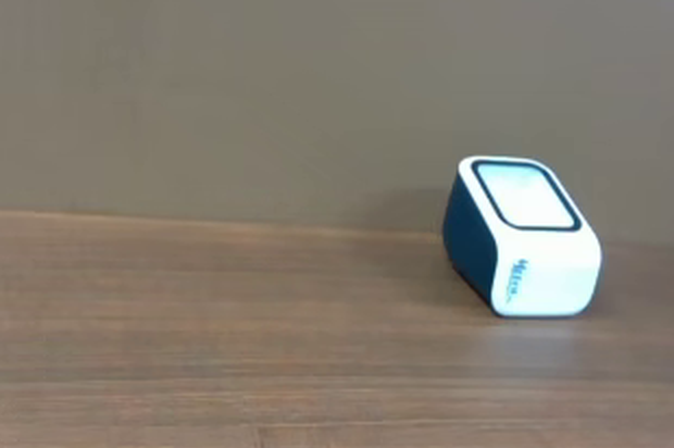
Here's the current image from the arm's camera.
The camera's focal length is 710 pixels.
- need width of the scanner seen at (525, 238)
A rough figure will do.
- 0.12 m
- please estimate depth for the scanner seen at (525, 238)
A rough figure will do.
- 0.52 m
